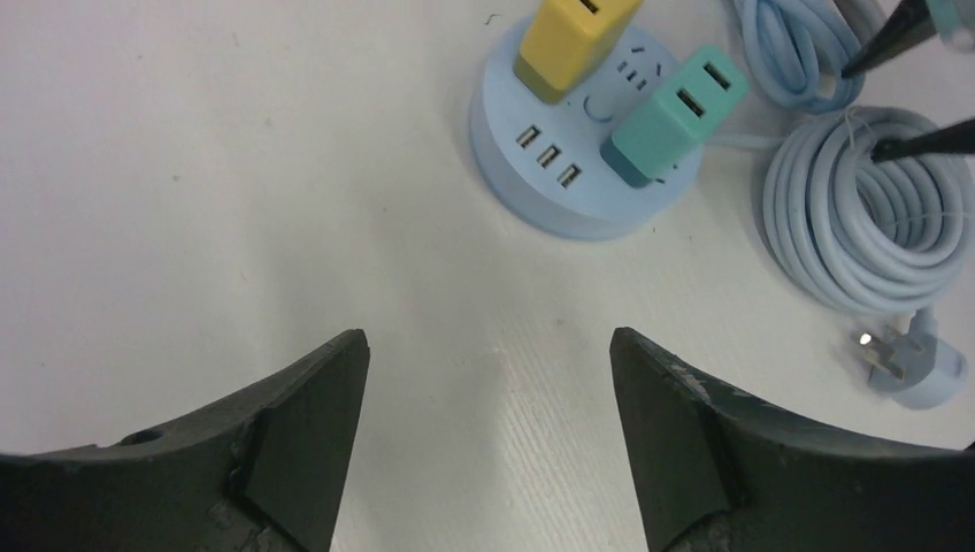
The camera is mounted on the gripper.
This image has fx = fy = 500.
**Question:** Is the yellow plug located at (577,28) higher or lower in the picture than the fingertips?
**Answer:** higher

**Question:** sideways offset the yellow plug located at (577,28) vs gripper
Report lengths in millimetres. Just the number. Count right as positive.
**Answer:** 33

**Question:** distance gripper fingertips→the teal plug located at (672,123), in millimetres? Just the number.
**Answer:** 107

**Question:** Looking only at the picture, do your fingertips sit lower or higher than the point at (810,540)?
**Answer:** higher

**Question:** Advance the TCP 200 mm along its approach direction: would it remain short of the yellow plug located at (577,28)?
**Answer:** no

